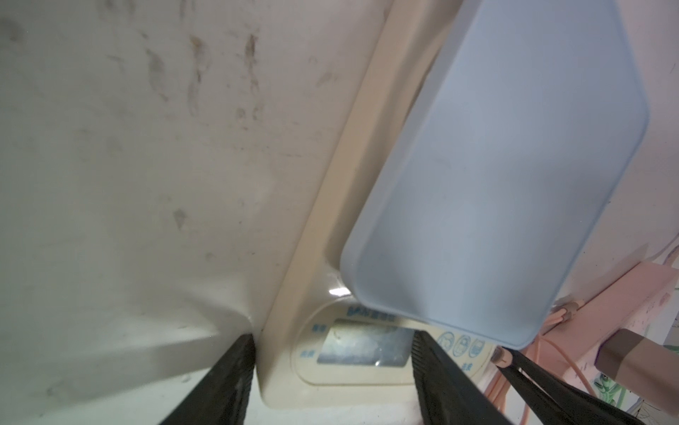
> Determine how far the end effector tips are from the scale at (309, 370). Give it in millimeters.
It's 13 millimeters.
